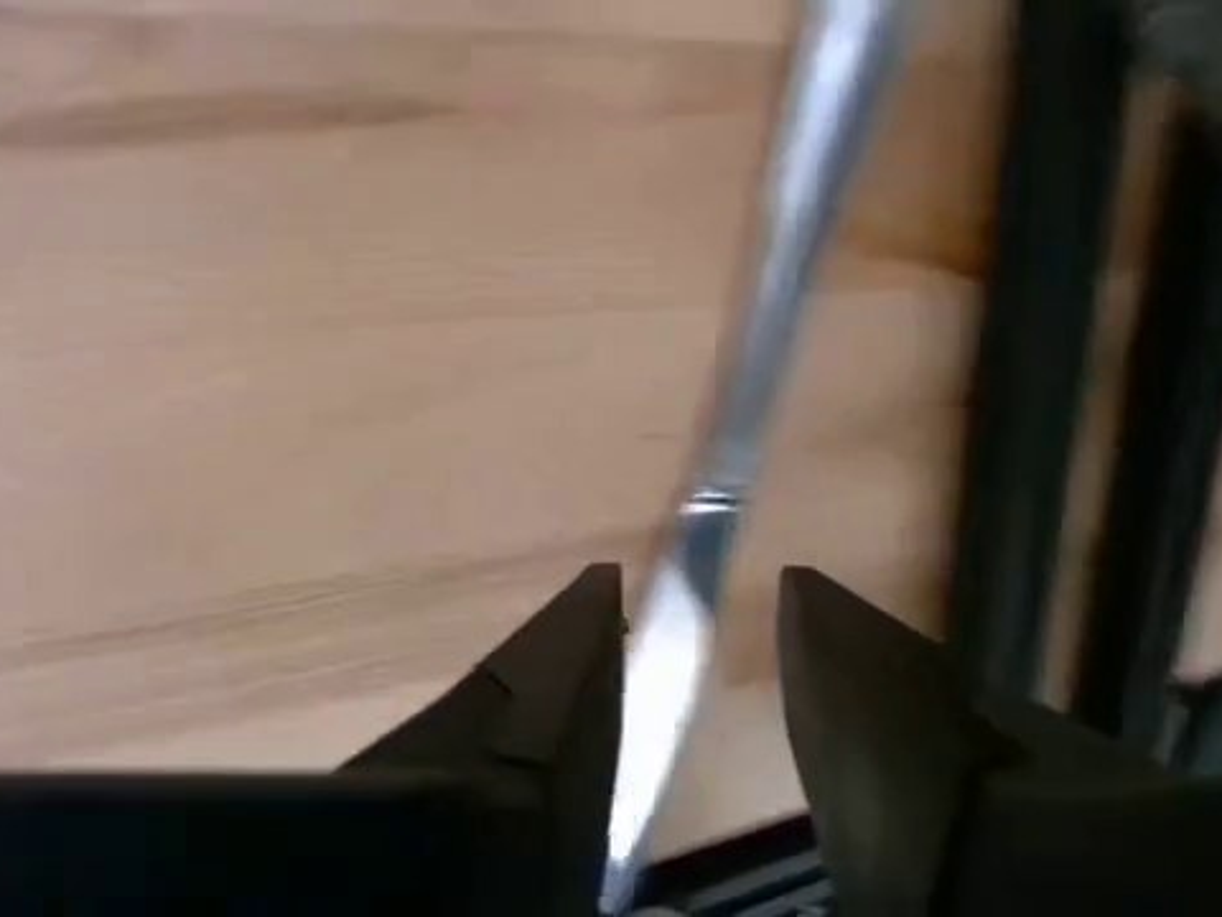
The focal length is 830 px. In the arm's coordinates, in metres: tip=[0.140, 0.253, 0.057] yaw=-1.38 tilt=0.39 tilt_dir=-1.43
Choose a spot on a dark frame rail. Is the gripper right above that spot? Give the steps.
Dark frame rail: pixel (1042, 357)
Going straight down, the gripper lands at: (561, 441)
Offset right in the image ≈ 0.110 m
Offset up in the image ≈ 0.010 m
Image right, in the arm's axes = (cos(yaw), sin(yaw)) = (cos(-1.38), sin(-1.38)) = (0.190, -0.982)
Image up, in the arm's axes = (-sin(yaw), cos(yaw)) = (0.982, 0.190)
Move = offset right * image right + offset up * image up = 0.110 * (0.190, -0.982) + 0.010 * (0.982, 0.190) = (0.031, -0.106) m
Goal = tip + move = (0.140, 0.253) + (0.031, -0.106) = (0.171, 0.147) m
Length of the move = sqrt(0.031^2 + (-0.106)^2) = 0.110 m
Lined up (within 0.02 m)? 0.110 >= 0.02, so no
